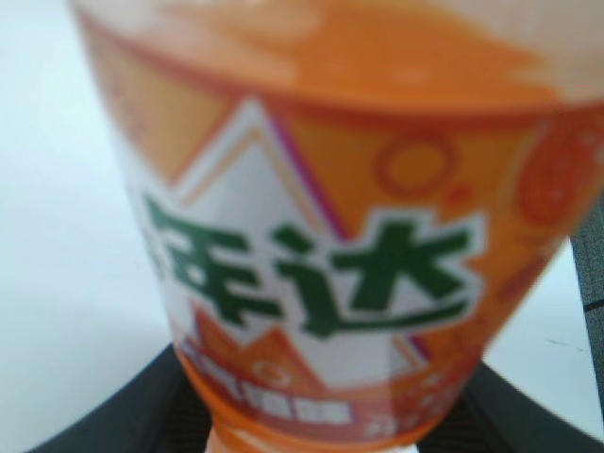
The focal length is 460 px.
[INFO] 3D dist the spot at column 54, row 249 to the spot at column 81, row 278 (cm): 2.1
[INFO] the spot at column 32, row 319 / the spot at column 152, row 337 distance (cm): 4.8
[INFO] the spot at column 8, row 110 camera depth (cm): 25.3
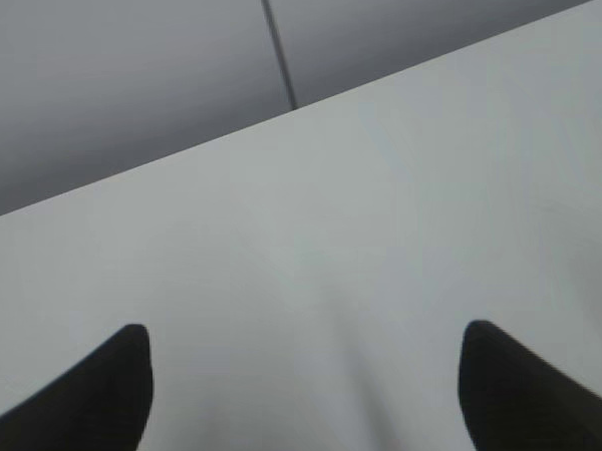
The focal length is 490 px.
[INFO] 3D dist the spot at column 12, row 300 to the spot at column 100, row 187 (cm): 10.7
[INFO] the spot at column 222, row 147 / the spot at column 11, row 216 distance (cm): 18.4
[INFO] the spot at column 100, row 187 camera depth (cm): 40.5
